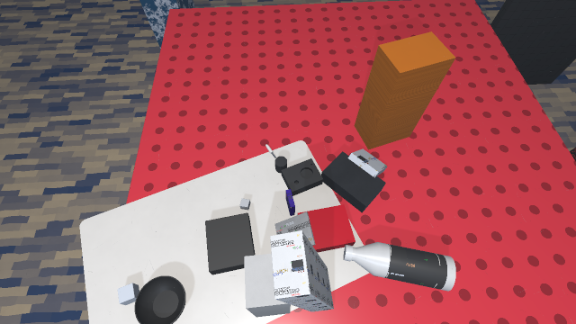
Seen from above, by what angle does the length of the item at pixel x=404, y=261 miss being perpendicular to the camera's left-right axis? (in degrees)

78

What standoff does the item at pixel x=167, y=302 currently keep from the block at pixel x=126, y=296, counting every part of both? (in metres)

0.007

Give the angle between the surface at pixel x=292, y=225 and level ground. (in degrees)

29

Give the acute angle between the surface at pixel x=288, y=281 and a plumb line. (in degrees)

76

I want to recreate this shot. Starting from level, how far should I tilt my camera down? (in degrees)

59

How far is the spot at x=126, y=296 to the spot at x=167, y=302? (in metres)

0.075

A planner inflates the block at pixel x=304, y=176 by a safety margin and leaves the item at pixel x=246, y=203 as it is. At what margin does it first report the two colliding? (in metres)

0.091

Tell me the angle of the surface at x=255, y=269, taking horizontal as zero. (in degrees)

0

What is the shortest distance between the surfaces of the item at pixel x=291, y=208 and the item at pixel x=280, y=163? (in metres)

0.068

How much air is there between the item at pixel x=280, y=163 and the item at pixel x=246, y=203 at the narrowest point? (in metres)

0.099

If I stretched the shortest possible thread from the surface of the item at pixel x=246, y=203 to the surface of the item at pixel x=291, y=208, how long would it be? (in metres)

0.080

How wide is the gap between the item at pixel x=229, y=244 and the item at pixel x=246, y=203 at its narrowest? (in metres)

0.019

